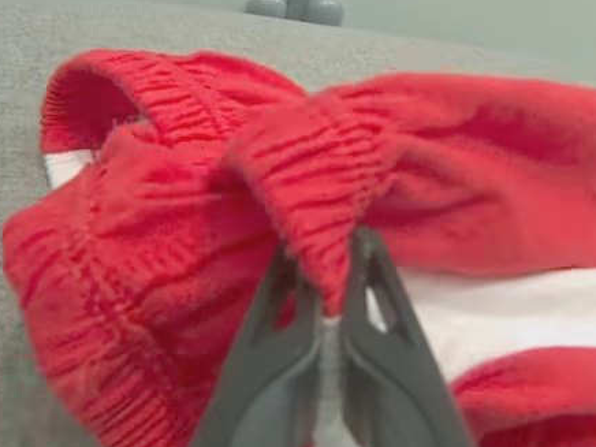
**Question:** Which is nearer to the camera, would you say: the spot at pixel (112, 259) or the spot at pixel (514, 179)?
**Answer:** spot at pixel (112, 259)

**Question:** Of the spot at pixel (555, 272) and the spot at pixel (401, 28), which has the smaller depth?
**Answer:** spot at pixel (555, 272)

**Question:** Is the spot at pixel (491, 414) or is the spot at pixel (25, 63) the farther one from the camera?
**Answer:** spot at pixel (25, 63)

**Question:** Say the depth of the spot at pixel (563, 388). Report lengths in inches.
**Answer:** 5.8

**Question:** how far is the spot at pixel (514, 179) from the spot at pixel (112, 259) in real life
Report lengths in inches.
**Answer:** 3.4

